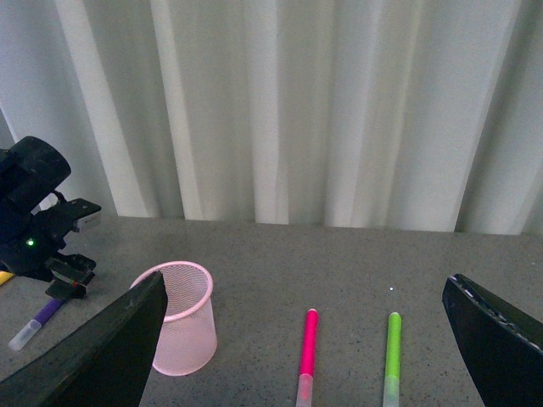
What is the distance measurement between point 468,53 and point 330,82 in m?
0.200

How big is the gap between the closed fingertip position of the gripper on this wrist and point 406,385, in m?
0.346

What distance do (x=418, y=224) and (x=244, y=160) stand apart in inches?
14.06

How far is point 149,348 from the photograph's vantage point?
0.294 ft

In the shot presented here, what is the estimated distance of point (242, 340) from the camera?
1.386 feet

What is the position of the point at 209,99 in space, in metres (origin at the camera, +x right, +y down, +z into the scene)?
(-0.104, -0.182, 0.566)

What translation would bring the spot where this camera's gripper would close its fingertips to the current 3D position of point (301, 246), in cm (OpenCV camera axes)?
(4.5, 4.5, 49.2)

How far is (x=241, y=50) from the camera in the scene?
1.796 feet

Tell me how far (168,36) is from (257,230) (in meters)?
0.353

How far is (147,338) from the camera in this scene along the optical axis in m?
0.088

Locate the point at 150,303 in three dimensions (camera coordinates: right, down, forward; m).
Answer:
(-0.032, 0.025, 0.089)

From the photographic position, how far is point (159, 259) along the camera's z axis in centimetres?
56.3

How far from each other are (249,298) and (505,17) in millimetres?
510

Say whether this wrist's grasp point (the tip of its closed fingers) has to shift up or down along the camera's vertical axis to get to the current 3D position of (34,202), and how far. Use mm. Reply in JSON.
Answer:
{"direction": "up", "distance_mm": 28}

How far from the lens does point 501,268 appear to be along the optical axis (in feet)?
1.752

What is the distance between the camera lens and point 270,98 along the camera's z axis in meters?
0.528

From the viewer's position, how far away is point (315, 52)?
536 millimetres

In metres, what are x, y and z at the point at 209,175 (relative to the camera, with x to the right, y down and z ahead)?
(-0.117, -0.061, 0.632)

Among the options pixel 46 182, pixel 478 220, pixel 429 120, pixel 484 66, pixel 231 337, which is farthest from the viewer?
pixel 478 220

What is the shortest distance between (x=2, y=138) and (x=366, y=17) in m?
0.672

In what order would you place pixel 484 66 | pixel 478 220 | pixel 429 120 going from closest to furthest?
pixel 484 66 → pixel 429 120 → pixel 478 220

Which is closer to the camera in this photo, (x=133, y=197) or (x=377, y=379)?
(x=377, y=379)

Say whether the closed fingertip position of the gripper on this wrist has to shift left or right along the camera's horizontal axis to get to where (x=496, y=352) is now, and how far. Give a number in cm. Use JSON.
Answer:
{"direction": "right", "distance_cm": 4.5}

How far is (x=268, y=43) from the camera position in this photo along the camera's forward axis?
0.485 m

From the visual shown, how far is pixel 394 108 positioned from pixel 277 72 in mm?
208

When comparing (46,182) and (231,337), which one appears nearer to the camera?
(46,182)

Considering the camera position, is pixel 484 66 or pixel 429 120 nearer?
pixel 484 66
